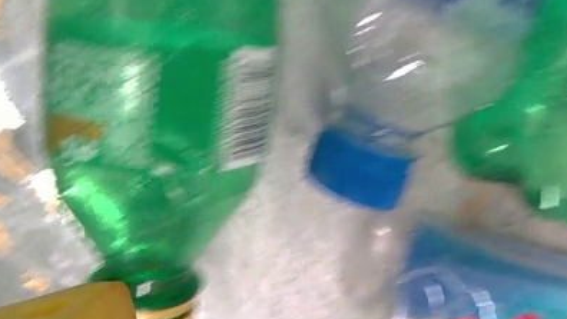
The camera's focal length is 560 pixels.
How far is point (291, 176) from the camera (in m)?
0.203
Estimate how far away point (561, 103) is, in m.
0.171
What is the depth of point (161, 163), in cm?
13.4
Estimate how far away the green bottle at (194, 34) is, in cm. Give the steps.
True size ≈ 5.4 cm
Edge pixels: (47, 24), (277, 41)
Apparent size = √((277 − 47)² + (41 − 24)²) = 231 px
Depth = focal length × true size / apparent size = 560 × 5.4 / 231 = 13.1 cm
